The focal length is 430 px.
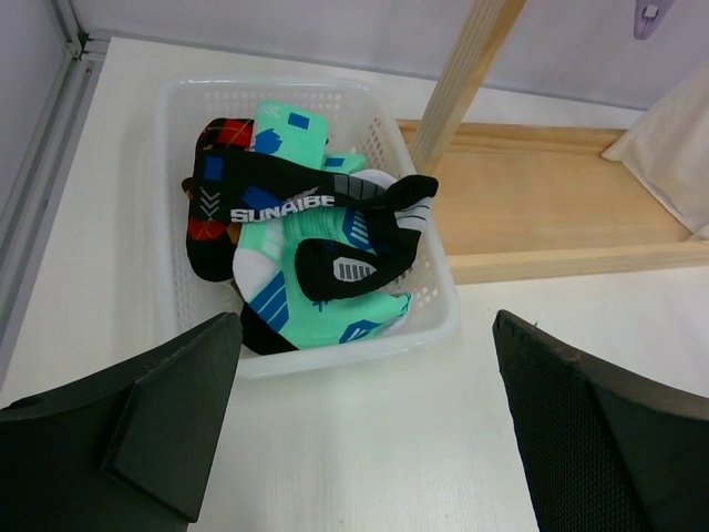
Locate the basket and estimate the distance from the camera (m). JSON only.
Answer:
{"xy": [444, 319], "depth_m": 0.402}

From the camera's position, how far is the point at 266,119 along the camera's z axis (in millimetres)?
469

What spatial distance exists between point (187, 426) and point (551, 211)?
0.64m

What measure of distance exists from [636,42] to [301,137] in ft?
2.15

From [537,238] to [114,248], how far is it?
1.769 feet

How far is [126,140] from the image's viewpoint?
0.55 m

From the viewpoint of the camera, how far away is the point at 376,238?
1.484ft

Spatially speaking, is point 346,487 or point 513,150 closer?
point 346,487

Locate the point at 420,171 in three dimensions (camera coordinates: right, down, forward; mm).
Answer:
(67, -107, 485)

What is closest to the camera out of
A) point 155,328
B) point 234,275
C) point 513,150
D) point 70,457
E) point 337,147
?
point 70,457

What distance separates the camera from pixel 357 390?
0.45m

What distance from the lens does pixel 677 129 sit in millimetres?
633

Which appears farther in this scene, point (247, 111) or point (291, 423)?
point (247, 111)

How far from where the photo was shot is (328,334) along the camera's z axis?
0.41 m

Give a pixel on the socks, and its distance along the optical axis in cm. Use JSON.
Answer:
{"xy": [316, 249], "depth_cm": 42.1}

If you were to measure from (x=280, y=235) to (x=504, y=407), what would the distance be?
1.007 feet

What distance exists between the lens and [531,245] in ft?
1.97

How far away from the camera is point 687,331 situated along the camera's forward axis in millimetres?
588

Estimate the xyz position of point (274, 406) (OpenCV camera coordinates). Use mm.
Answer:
(-85, 138, 427)
